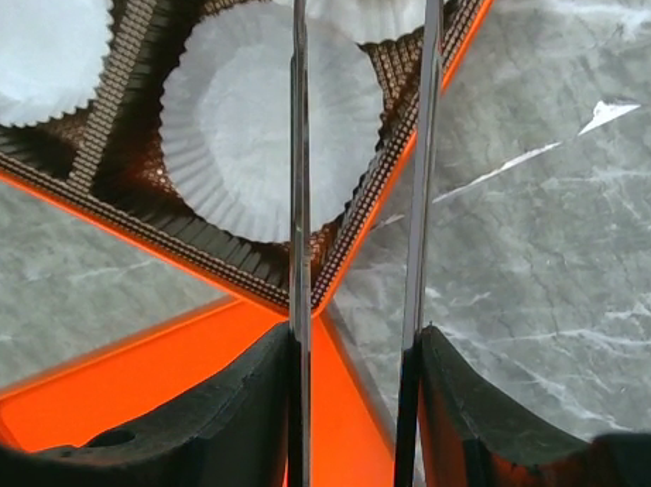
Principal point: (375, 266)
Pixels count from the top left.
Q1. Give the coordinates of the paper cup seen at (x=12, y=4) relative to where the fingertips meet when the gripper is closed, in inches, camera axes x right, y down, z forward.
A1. [-5.8, -5.1, 3.2]

